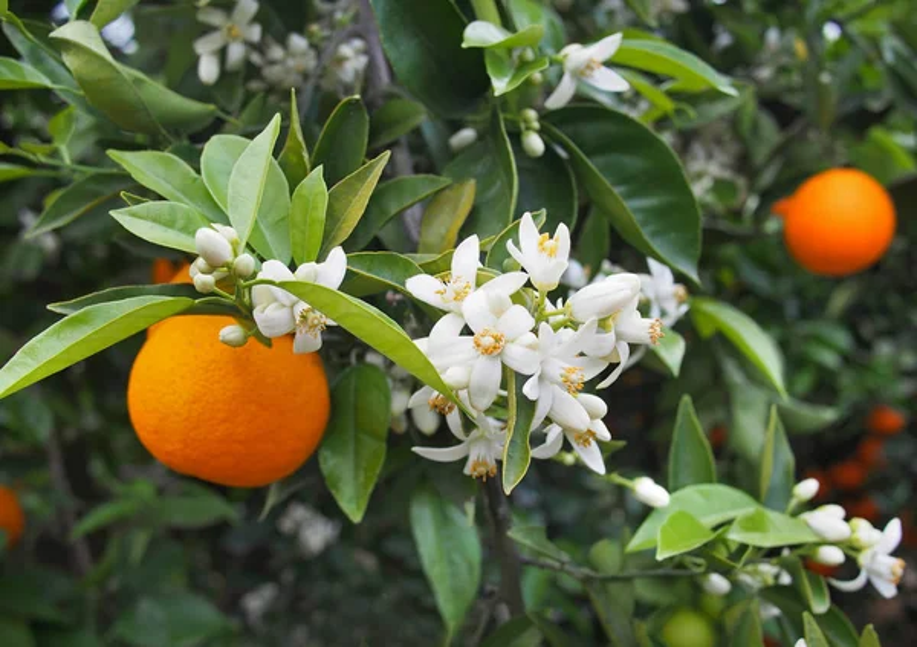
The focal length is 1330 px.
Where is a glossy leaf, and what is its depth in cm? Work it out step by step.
Position in the image: (631, 181)
Opposite edges: (569, 107), (696, 279)
Apparent span = sqrt((696 - 569)^2 + (279 - 107)^2) = 214 px
Actual span ≈ 9.3 cm
Depth = focal length * actual span / apparent span = 1330 * 9.3 / 214 = 57.8 cm
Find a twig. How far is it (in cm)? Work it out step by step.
Position in the image: (604, 577)
Opposite edges: (523, 563), (696, 575)
Apparent span = sqrt((696 - 523)^2 + (575 - 563)^2) = 173 px
Actual span ≈ 7.8 cm
Depth = focal length * actual span / apparent span = 1330 * 7.8 / 173 = 60.0 cm
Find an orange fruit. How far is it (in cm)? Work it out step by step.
Position in the image: (226, 403)
Opposite edges: (130, 377), (323, 430)
Apparent span = sqrt((323 - 130)^2 + (430 - 377)^2) = 200 px
Actual span ≈ 7.6 cm
Depth = focal length * actual span / apparent span = 1330 * 7.6 / 200 = 50.5 cm
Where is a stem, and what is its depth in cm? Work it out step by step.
Position in the image: (505, 549)
Opposite edges: (492, 479), (515, 615)
Apparent span = sqrt((515 - 492)^2 + (615 - 479)^2) = 138 px
Actual span ≈ 6.1 cm
Depth = focal length * actual span / apparent span = 1330 * 6.1 / 138 = 58.8 cm
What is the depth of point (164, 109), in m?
0.563
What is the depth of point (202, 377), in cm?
49.7
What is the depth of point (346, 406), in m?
0.548
